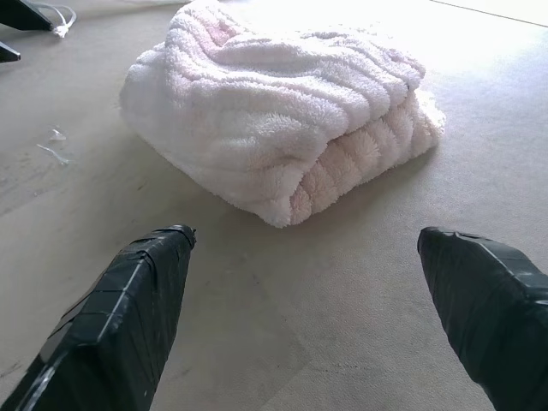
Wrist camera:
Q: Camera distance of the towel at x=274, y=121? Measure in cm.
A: 12.6 cm
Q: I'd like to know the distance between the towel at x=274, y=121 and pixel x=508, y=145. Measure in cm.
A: 11.8 cm
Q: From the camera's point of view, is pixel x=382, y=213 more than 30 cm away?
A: no
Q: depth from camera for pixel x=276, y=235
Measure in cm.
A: 13.5 cm
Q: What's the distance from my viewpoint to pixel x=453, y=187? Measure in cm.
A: 14.5 cm
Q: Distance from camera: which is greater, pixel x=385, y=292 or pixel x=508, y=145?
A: pixel x=508, y=145
